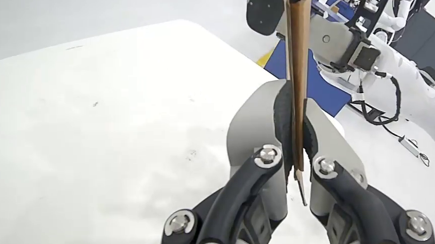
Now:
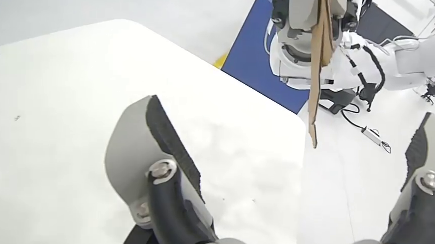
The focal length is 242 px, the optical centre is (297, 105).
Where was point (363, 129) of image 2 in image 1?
[401, 138]
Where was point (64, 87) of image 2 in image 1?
[133, 79]
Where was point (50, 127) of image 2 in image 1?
[120, 113]
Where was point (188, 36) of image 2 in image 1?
[234, 34]
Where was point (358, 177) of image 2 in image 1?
[392, 187]
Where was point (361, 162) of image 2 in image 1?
[396, 172]
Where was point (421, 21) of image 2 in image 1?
out of view
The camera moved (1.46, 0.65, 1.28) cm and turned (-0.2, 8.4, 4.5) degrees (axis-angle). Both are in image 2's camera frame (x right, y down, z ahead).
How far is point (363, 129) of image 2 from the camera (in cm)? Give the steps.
Same point in image 1: (401, 138)
Lens distortion: small
Without the rotation = (401, 138) rotated by (0.2, -8.4, -4.5) degrees = (363, 129)
Parallax in x = 363 − 363 = 0 px, too small to triangulate
Estimated depth ≈ 297.2 cm
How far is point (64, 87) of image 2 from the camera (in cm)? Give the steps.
Same point in image 1: (133, 79)
Lens distortion: too large to triangulate
Estimated depth ≈ 37.7 cm
